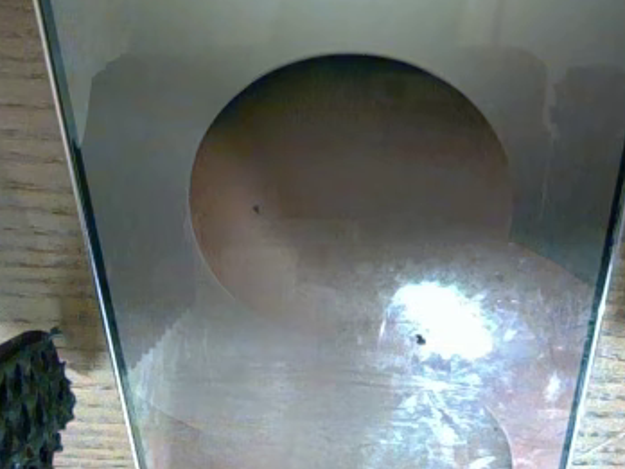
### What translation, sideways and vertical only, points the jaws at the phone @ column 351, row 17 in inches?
0.1 in to the left and 2.2 in up

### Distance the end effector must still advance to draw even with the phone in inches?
0.3 in

